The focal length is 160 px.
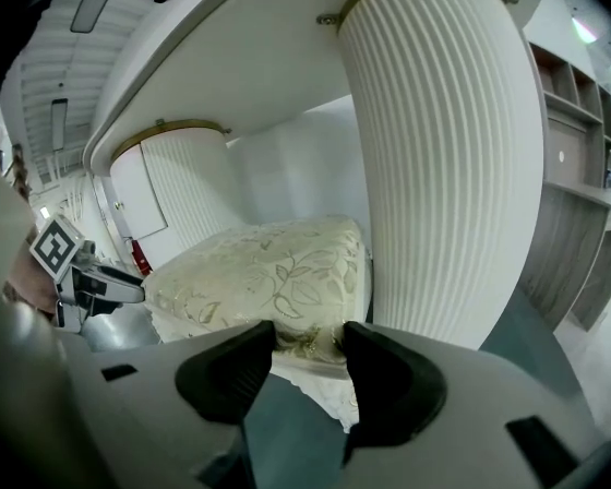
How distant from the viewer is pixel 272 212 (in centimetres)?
74.0

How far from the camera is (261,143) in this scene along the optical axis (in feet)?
1.921

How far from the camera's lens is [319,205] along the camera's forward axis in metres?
0.683

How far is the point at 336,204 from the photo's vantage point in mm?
664

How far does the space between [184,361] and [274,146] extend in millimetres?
699

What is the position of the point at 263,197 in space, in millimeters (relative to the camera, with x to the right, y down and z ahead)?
(-188, -212, 707)

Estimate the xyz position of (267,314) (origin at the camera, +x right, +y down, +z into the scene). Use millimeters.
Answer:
(-25, 47, 103)

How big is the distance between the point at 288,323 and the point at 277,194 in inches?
26.03

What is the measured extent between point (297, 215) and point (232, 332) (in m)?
0.673

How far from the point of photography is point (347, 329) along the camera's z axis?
0.289 ft

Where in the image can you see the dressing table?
(438, 147)

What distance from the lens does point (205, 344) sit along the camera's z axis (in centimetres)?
6.3

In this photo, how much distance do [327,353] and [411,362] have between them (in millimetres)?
51

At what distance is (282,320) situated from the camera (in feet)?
0.327

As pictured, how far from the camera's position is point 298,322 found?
0.318 ft
